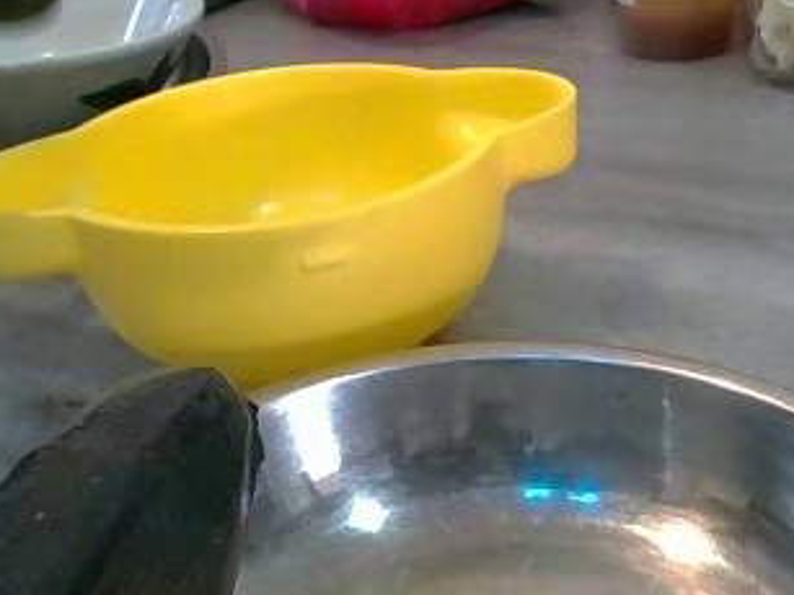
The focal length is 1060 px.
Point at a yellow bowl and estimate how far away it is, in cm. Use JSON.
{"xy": [389, 169], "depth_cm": 29.7}
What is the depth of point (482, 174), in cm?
22.9
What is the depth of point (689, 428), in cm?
19.8
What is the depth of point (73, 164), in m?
0.257
